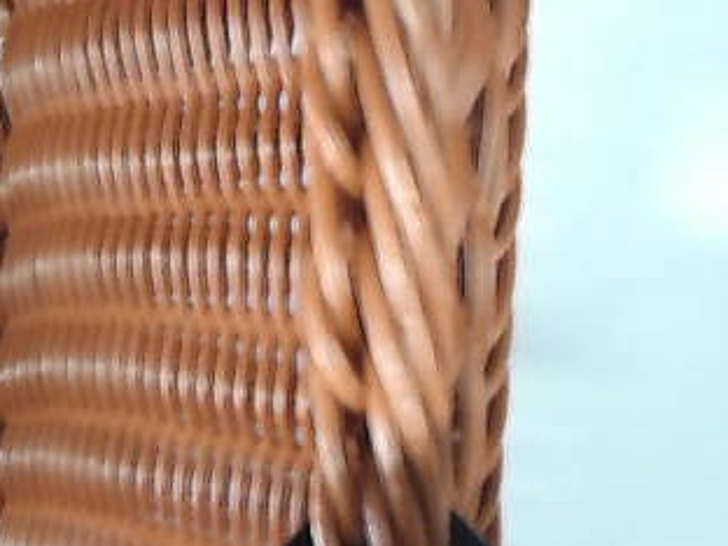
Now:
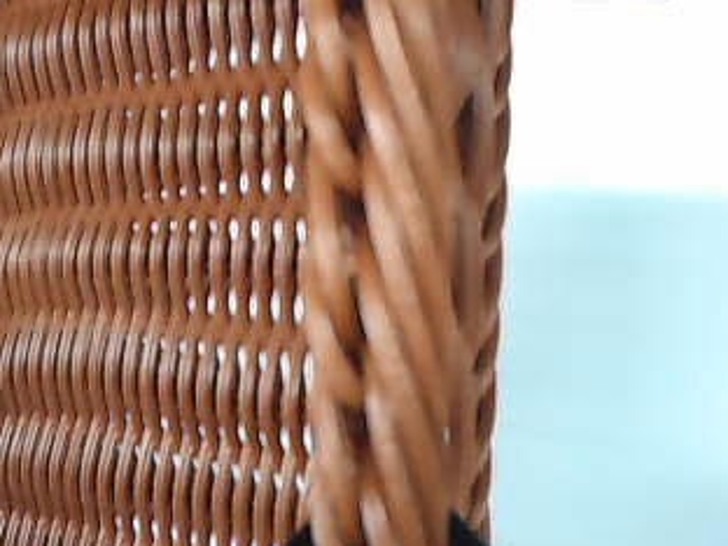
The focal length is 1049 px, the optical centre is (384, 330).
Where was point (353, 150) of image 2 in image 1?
moved
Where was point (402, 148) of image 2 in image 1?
moved
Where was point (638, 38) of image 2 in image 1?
out of view
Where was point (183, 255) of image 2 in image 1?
moved
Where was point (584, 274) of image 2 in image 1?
out of view
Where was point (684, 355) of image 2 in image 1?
out of view
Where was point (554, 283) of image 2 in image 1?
out of view
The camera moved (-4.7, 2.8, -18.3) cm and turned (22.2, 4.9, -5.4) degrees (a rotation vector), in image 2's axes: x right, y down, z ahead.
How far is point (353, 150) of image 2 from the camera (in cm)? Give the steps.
In image 1: it moved, so can't triangulate
Estimated depth ≈ 10.6 cm
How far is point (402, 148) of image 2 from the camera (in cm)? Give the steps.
In image 1: it moved, so can't triangulate
Estimated depth ≈ 10.3 cm
